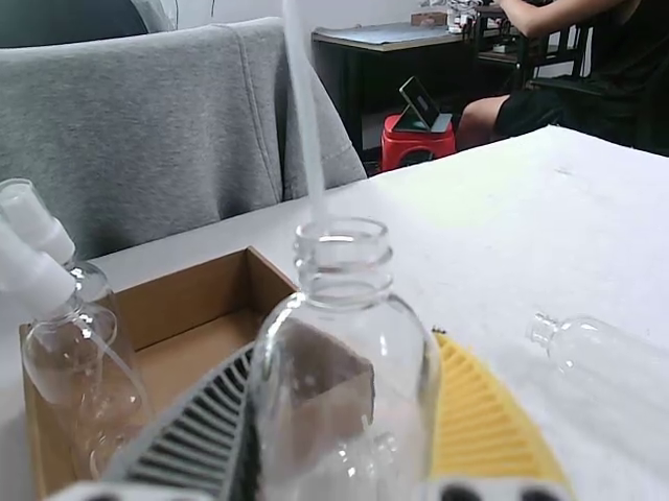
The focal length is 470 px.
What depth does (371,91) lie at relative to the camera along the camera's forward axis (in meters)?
2.208

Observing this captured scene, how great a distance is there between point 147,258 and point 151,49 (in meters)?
0.218

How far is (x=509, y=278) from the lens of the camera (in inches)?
17.99

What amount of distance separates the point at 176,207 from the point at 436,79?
2018mm

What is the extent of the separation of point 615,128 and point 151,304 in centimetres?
140.1

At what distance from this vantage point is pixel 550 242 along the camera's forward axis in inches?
19.88

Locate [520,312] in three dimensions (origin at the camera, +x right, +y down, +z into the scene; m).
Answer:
(0.162, 0.053, 0.413)

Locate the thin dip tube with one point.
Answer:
(303,125)

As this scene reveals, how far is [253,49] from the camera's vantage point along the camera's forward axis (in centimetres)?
51.5

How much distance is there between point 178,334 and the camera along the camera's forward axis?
41.4cm

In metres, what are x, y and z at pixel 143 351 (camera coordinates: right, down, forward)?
(-0.162, 0.084, 0.401)

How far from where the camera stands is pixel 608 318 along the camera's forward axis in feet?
1.306

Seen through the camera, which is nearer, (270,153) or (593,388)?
(593,388)

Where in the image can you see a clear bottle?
(343, 386)

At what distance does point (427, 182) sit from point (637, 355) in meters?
0.367

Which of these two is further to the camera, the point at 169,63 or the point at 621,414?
the point at 169,63

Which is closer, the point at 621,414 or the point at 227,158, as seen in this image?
the point at 621,414

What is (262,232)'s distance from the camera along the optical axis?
0.563 meters

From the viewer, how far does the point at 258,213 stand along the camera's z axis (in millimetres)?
605
